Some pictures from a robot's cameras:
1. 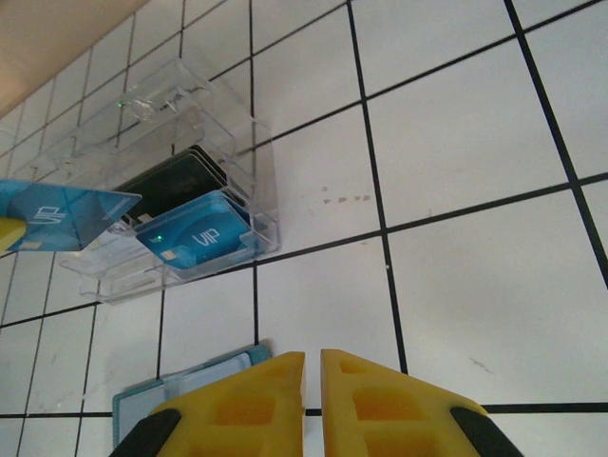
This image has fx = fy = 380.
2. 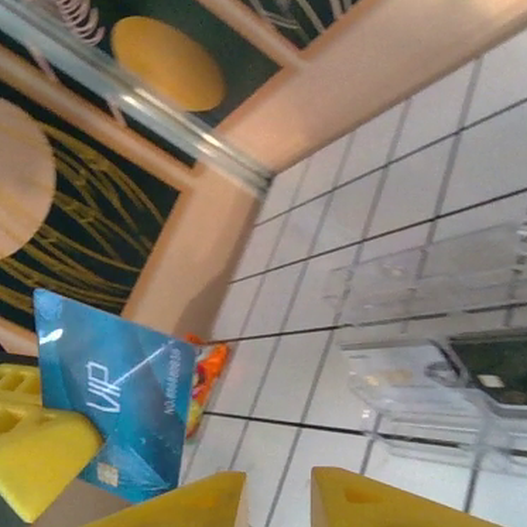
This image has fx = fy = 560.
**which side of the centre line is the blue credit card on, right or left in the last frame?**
left

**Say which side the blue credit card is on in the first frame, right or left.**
left

